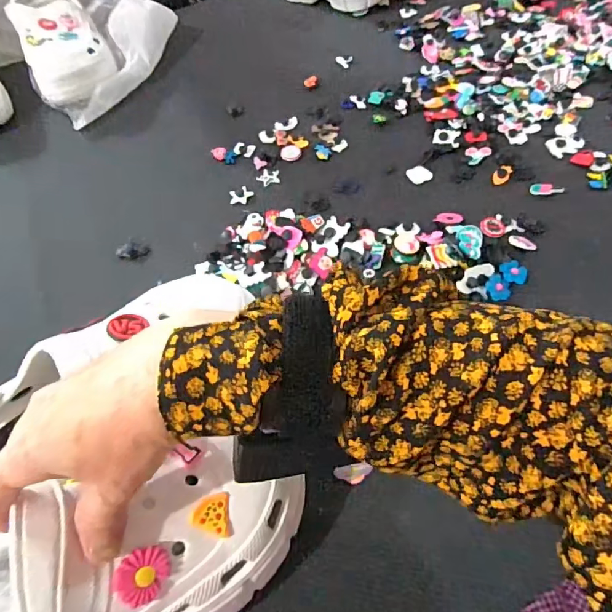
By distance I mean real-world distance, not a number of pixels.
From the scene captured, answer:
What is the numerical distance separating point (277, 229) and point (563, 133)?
0.37 meters

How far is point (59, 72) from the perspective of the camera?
2.217 ft

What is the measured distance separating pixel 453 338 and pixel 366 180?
382 millimetres

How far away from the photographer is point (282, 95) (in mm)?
664

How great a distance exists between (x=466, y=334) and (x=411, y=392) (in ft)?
0.12

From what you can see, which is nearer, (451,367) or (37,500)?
(451,367)

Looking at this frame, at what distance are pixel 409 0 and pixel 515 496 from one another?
33.46 inches

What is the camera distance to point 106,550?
10.10 inches

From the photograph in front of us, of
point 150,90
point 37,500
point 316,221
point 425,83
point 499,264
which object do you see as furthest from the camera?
point 150,90

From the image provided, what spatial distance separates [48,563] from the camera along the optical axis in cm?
24.1

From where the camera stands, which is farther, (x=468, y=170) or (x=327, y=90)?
(x=327, y=90)

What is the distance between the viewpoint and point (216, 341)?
0.20 metres

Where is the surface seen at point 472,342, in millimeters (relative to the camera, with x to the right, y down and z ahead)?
(73, 15, 202)

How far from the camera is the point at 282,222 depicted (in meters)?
0.51

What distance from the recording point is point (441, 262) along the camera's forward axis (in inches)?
17.46

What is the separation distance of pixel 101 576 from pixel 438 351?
0.21 meters

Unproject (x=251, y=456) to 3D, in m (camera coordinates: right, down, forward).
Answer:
(-0.029, 0.082, 0.267)

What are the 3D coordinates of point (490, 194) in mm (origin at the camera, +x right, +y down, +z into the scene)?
(208, -127, 513)

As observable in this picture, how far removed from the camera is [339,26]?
0.77 meters

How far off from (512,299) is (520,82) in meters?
0.35

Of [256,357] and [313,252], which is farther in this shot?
[313,252]

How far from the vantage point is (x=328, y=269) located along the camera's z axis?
1.531ft

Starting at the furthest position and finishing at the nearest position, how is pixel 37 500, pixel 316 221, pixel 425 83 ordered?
pixel 425 83, pixel 316 221, pixel 37 500
